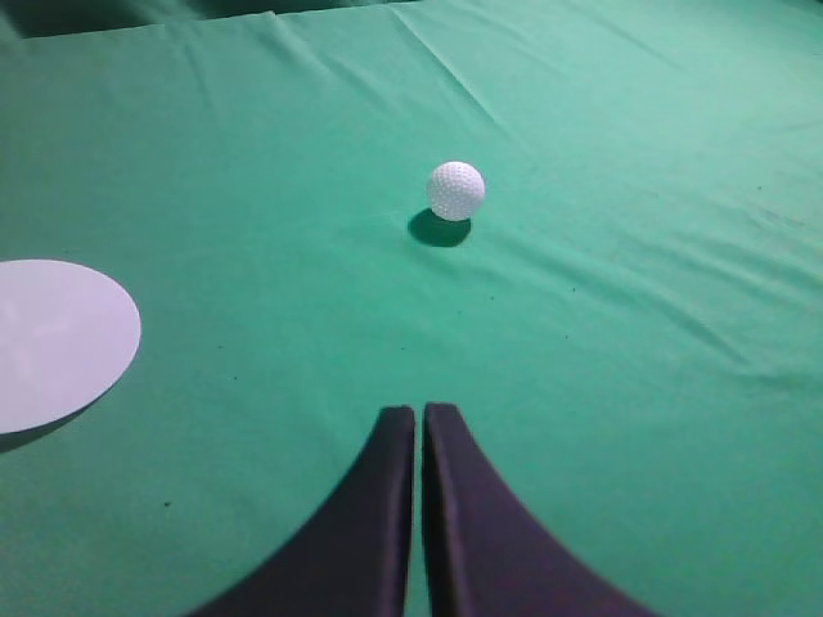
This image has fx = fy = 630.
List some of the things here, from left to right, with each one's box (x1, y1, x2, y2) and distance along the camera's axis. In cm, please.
white round plate: [0, 260, 141, 433]; 34.1 cm
white golf ball: [427, 162, 486, 221]; 41.2 cm

